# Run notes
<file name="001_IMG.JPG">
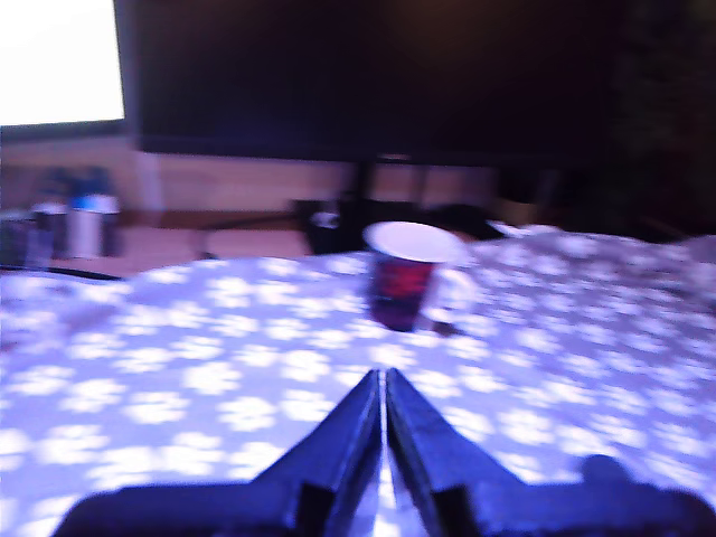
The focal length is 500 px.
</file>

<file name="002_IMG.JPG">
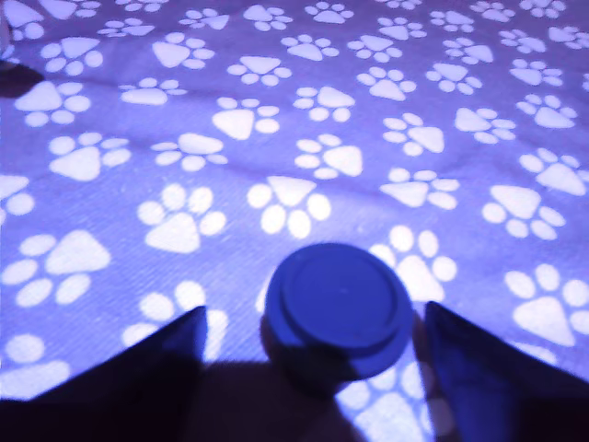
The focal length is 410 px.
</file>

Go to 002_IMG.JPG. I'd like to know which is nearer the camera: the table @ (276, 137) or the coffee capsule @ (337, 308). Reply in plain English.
The coffee capsule is nearer.

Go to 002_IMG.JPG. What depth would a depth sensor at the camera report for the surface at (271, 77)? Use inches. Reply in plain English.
I'd say 9.0 in.

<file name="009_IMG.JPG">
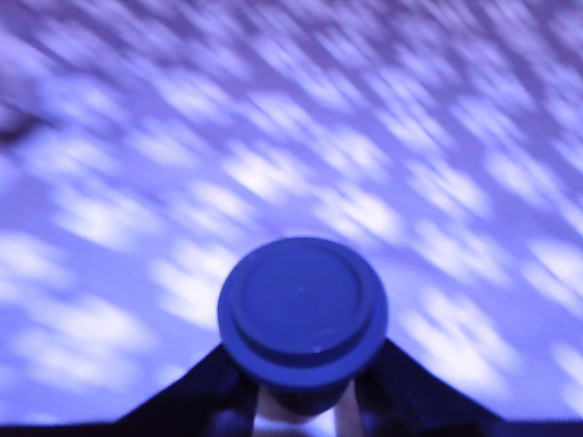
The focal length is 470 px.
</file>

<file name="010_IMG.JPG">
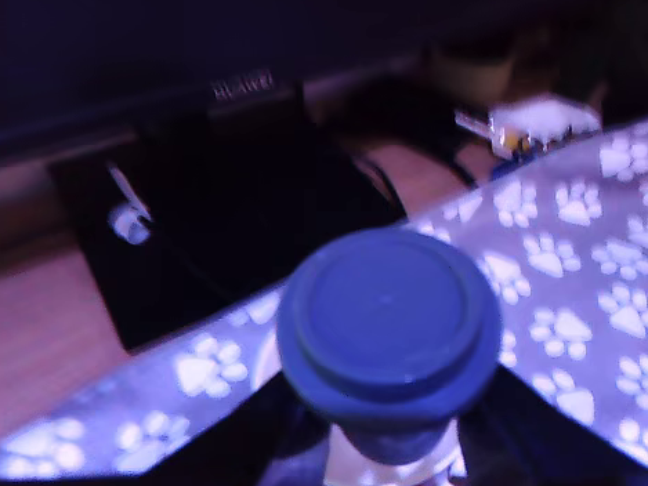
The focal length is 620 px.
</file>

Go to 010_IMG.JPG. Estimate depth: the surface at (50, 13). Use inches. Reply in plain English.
It's about 9.4 in away.

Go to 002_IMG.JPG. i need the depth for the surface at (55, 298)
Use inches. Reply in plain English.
Estimated at 5.3 in.

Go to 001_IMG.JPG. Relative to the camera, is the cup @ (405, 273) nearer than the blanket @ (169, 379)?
no

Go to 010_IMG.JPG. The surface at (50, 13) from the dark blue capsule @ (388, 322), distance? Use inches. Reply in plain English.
8.4 in or so.

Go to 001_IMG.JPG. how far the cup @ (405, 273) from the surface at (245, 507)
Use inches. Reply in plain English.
Estimated: 14.9 in.

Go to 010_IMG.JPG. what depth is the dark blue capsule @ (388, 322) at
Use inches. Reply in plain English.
Approximately 3.4 in.

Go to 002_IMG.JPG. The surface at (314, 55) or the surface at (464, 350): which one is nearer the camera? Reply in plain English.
I'd say the surface at (464, 350).

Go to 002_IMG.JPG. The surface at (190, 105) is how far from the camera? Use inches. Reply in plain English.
Estimated at 8.0 in.

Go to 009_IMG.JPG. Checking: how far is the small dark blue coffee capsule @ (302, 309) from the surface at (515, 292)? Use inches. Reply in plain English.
Looks like 4.9 in.

